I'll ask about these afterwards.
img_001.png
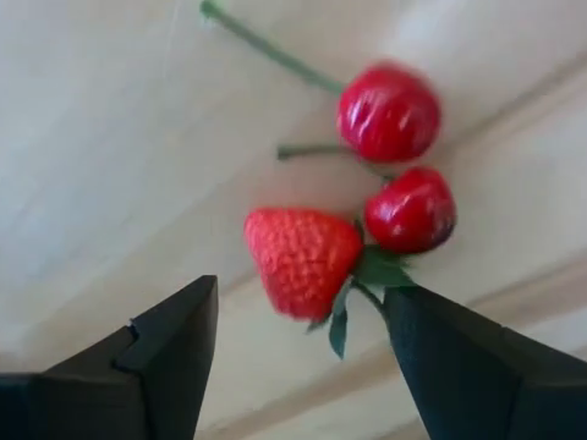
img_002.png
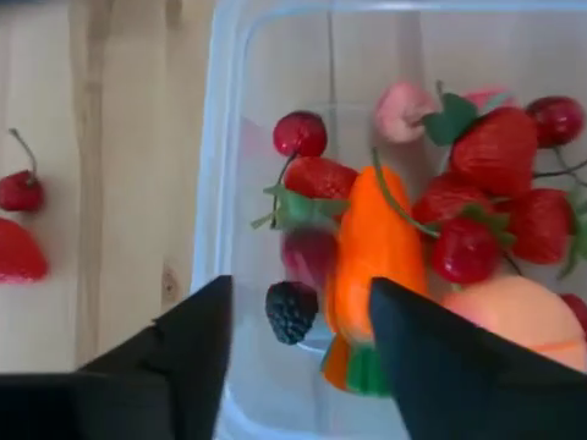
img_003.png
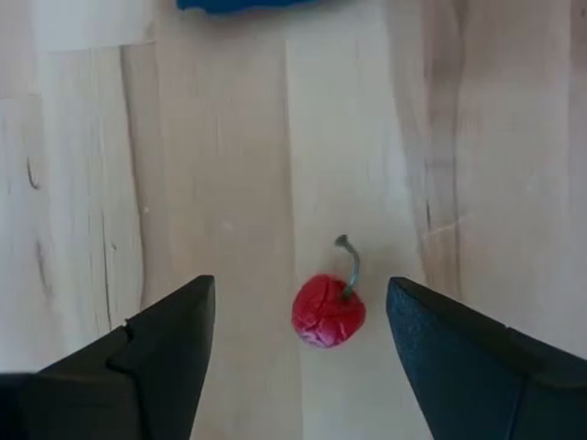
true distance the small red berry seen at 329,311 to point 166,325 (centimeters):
6.9
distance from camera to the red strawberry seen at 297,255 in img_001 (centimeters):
10.2
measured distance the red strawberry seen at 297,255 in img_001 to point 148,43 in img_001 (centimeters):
6.7
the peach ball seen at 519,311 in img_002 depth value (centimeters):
13.7
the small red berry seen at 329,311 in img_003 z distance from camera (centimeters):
13.1
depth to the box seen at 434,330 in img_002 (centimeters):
7.5
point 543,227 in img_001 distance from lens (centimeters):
12.4
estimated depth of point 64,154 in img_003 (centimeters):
13.9
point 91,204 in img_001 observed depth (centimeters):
12.3
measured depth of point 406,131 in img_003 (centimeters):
13.3
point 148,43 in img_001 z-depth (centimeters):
9.9
